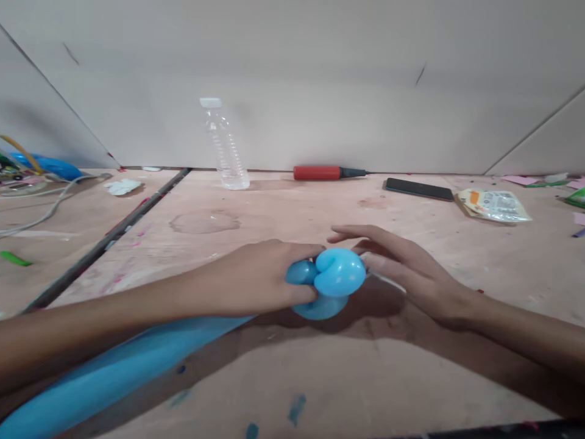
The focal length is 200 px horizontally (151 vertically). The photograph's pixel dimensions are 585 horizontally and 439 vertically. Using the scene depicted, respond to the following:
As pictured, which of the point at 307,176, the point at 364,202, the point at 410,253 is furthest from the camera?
the point at 307,176

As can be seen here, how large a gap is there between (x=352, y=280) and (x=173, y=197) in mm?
434

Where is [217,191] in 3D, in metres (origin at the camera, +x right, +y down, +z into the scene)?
(-0.172, -0.086, 0.471)

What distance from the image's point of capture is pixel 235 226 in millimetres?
366

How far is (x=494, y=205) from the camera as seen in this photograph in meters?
0.42

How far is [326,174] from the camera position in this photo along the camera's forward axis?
1.662ft

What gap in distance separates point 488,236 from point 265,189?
48.7cm

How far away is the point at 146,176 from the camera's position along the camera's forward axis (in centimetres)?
53.2

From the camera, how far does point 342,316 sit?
0.23 m

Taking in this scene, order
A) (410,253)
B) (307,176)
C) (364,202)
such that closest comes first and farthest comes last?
1. (410,253)
2. (364,202)
3. (307,176)

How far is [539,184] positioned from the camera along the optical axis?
0.54 meters

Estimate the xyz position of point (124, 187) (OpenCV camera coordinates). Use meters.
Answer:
(-0.369, -0.096, 0.466)

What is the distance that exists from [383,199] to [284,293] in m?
0.39

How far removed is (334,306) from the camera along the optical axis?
19.7 centimetres

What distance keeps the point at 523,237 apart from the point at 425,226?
0.639 feet

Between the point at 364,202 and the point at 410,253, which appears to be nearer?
the point at 410,253

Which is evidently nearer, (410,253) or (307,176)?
(410,253)

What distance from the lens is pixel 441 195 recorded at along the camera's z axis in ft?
1.56

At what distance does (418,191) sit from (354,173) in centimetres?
17.9

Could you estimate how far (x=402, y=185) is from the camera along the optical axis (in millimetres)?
512

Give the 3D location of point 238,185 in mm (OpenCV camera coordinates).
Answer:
(-126, -108, 474)

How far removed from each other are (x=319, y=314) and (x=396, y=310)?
0.10 meters
